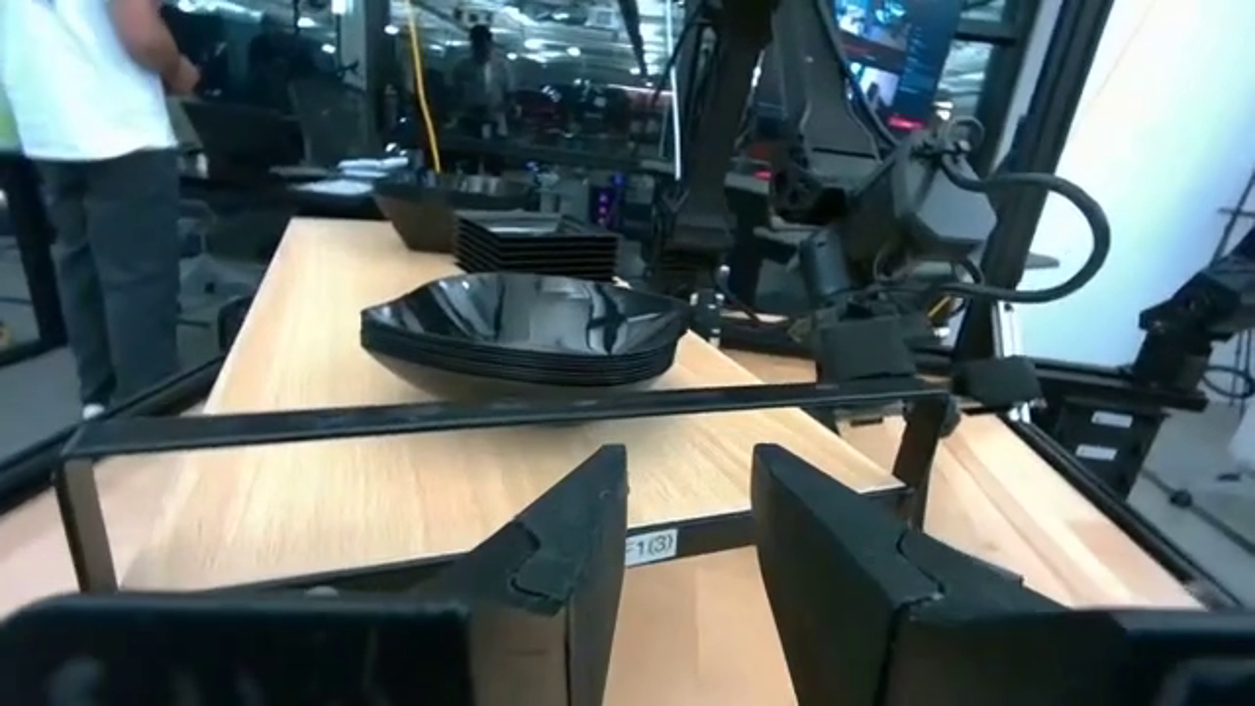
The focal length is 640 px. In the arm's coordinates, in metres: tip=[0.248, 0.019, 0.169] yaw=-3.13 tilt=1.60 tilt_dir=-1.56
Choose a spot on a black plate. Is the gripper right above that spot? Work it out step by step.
Black plate: at (502, 310)
Going straight down, the gripper lands at: (659, 655)
Gap right in the image ≈ -0.057 m
Gap up in the image ≈ 0.124 m
Image right, in the arm's axes = (cos(yaw), sin(yaw)) = (cos(-3.13), sin(-3.13)) = (-1.000, -0.012)
Image up, in the arm's axes = (-sin(yaw), cos(yaw)) = (0.012, -1.000)
Move = gap right × image right + gap up × image up = -0.057 × (-1.000, -0.012) + 0.124 × (0.012, -1.000) = (0.058, -0.123) m
Goal = tip + move = (0.248, 0.019) + (0.058, -0.123) = (0.306, -0.104) m
Length of the move = √(0.058² + (-0.123)²) = 0.136 m
Lined up (within 0.02 m)? 0.136 ≥ 0.02, so no
